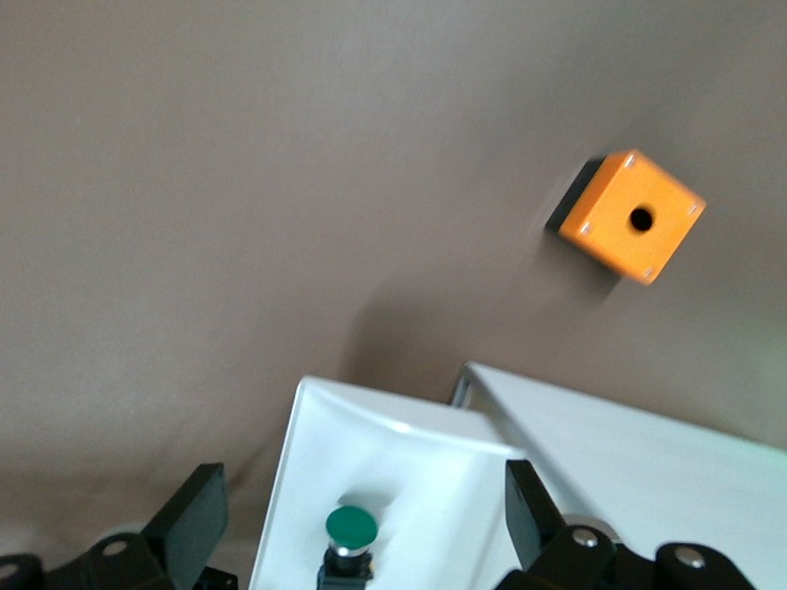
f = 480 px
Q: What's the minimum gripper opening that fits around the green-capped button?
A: approx. 1.4 inches
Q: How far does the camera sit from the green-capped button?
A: approx. 13.2 inches
